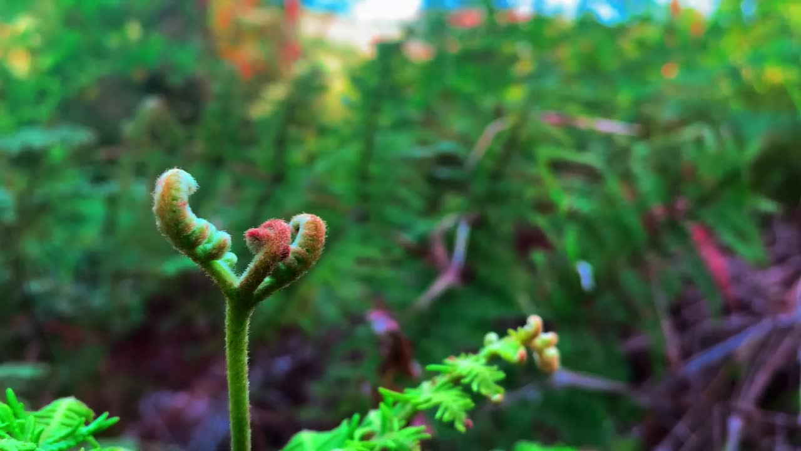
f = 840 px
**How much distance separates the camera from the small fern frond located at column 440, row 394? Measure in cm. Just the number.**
22.2

